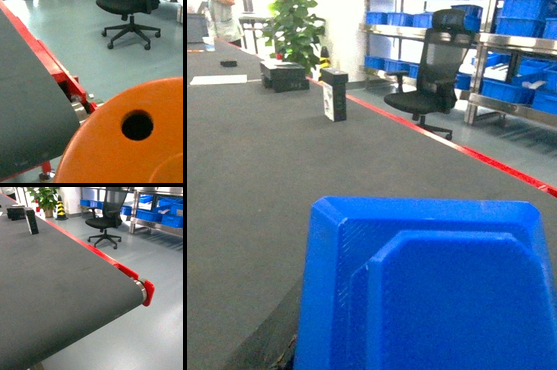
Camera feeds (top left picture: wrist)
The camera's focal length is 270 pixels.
camera proximity the point at (91, 138) vs the point at (9, 163): The point at (91, 138).
depth of the point at (11, 45): 78.3 cm.
viewer distance to the point at (171, 146): 7.4 cm.
the point at (36, 84) z-depth: 59.3 cm.
the point at (180, 116) distance to camera: 7.8 cm.
spatial distance the point at (9, 163) to the point at (180, 116): 43.1 cm.
